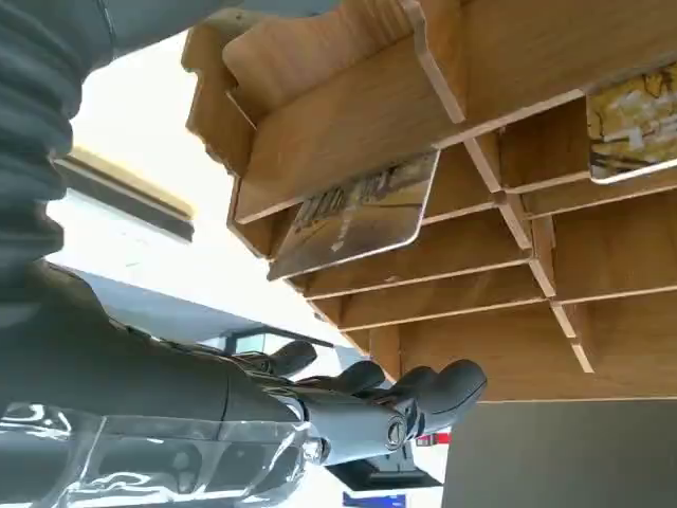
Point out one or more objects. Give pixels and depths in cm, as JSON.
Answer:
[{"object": "card", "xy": [357, 216], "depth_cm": 13.8}]

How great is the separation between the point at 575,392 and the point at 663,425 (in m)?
0.14

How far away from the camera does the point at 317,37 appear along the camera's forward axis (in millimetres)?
175

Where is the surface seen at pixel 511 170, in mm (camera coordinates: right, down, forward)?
(55, -27, 142)

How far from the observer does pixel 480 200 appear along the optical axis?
0.15m

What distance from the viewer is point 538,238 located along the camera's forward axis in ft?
0.53

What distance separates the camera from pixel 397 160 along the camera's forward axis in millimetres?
144

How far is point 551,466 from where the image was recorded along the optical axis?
29.5cm

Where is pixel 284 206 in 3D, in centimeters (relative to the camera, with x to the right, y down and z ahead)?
(-2.0, -1.8, 17.6)

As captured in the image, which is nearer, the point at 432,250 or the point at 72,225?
the point at 432,250

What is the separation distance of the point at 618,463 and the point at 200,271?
0.40 metres

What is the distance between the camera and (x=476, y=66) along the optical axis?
0.433 ft

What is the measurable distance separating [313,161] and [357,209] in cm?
3.9

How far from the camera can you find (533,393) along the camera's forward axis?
20.6 cm

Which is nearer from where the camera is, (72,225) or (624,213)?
(624,213)

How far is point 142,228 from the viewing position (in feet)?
1.09

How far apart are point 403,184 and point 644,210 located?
3.81 inches

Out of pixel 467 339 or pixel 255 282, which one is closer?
pixel 467 339
